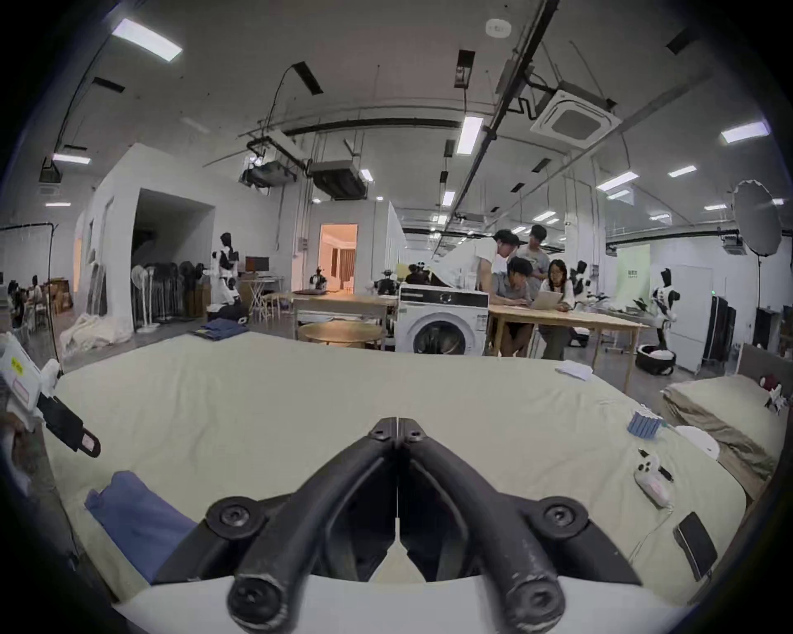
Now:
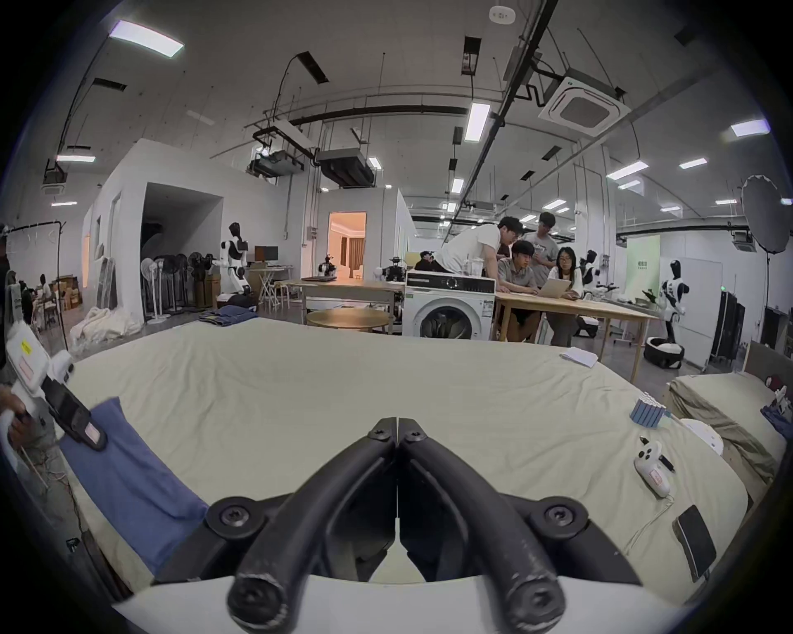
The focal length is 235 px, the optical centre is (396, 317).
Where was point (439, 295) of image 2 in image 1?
[432, 310]
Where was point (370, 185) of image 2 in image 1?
[362, 197]
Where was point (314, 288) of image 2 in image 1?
[306, 302]
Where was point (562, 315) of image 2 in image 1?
[555, 327]
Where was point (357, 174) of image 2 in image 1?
[349, 186]
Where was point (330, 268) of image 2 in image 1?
[321, 280]
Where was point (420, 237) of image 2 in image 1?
[410, 248]
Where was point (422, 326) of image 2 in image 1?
[415, 340]
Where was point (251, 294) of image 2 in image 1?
[241, 305]
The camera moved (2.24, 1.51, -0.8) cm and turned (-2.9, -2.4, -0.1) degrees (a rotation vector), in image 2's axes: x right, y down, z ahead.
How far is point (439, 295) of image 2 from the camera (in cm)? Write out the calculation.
Match in image 1: (432, 310)
Lens distortion: small
With the camera's turn undone = (432, 310) rotated by (2.9, 2.4, 0.1) degrees = (442, 298)
Shift in x = 442 − 439 = 3 px, too small to triangulate
Estimated depth ≈ 145.6 cm
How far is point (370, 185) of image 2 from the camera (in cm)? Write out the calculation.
Match in image 1: (362, 197)
Lens distortion: too large to triangulate
Estimated depth ≈ 589.8 cm
